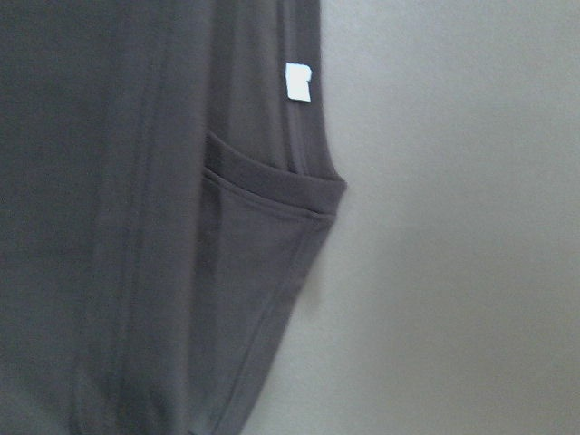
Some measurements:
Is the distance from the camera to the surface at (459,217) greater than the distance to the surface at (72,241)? yes
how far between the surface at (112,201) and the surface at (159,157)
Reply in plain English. 1.2 in or so.
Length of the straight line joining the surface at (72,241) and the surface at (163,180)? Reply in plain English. roughly 2.0 in
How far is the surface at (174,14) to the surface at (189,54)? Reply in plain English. My estimate is 0.8 in.
